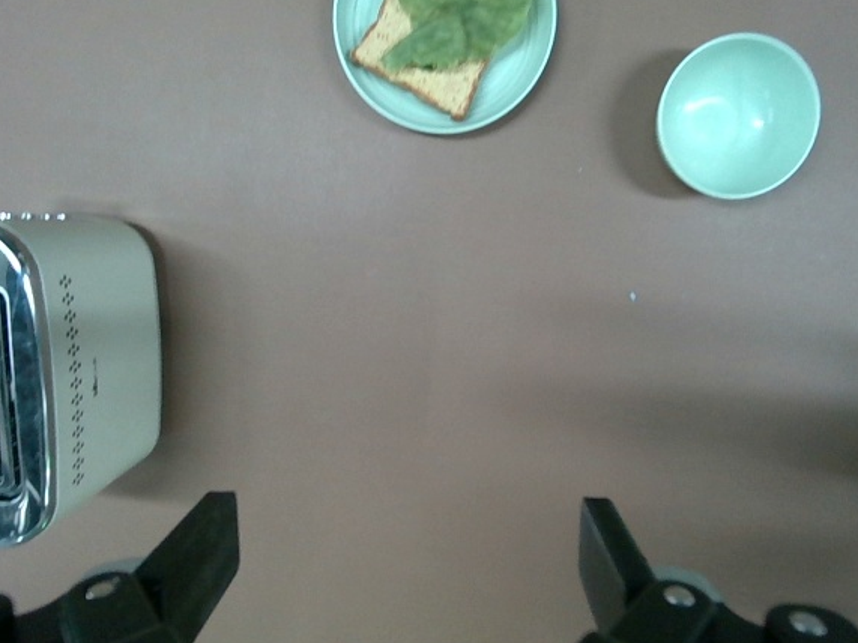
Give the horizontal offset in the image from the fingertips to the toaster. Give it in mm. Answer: left: 282 mm
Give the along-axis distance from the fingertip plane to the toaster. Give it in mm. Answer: 276 mm
